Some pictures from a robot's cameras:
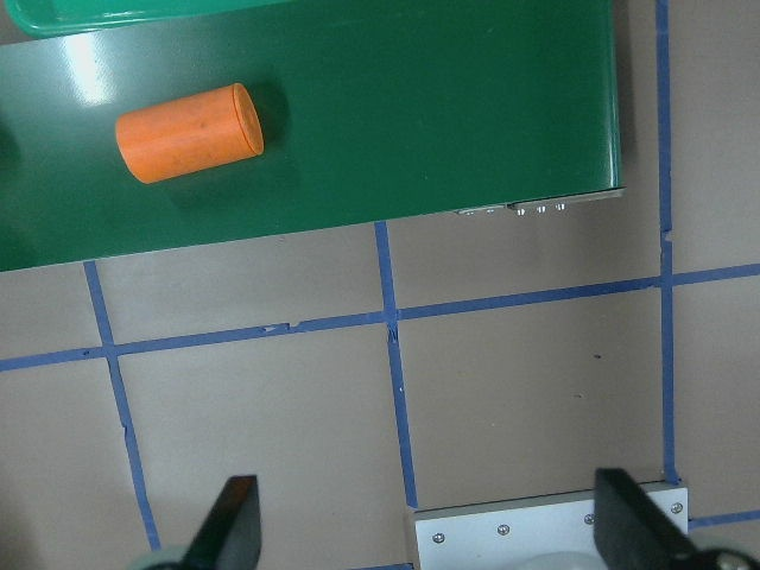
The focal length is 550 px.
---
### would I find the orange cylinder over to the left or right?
left

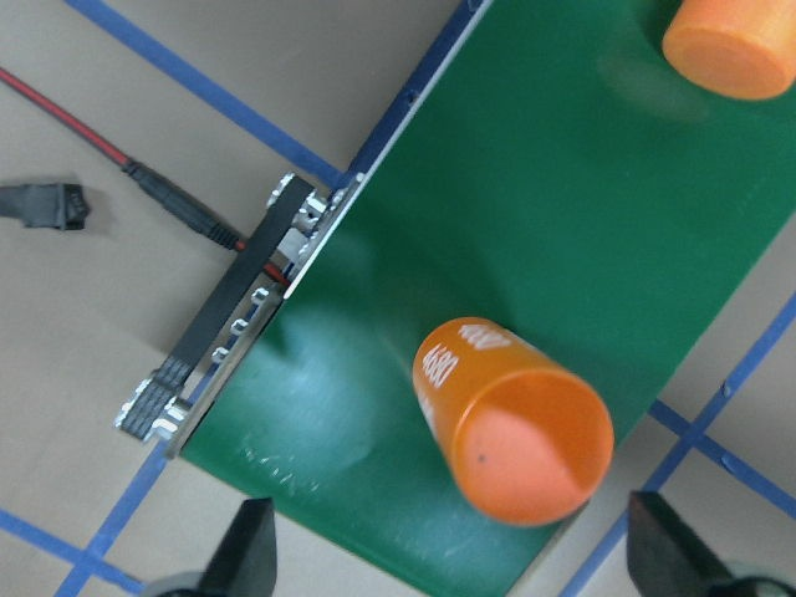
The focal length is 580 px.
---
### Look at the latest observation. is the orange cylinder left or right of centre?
right

